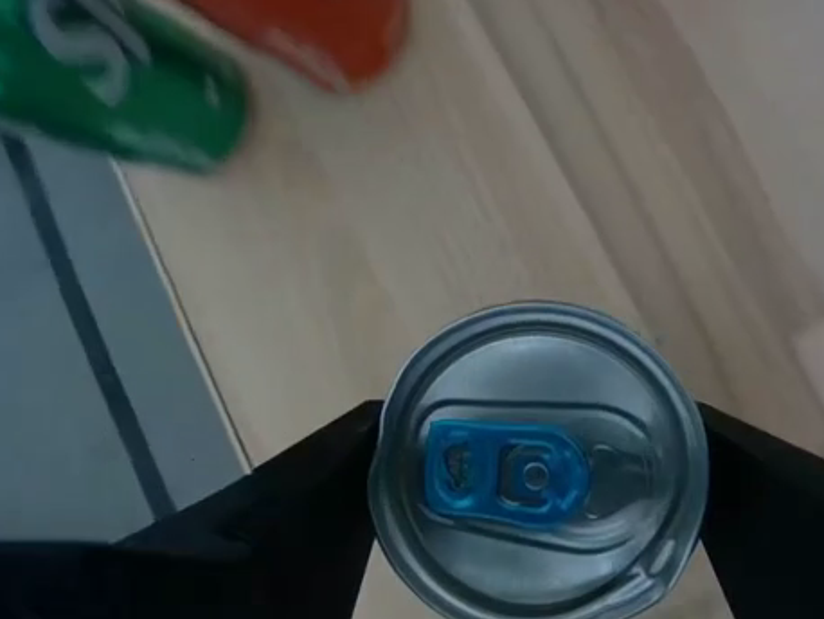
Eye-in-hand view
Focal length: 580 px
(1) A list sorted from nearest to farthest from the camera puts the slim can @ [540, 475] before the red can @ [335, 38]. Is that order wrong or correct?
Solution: Correct.
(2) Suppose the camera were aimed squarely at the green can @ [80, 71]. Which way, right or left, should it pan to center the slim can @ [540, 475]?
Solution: Right.
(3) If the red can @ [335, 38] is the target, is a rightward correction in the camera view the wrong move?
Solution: Yes.
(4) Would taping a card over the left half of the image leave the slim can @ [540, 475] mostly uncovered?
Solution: Yes.
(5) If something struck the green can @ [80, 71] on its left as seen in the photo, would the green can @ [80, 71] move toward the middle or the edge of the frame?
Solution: The middle.
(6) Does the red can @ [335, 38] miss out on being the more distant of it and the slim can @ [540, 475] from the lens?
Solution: No.
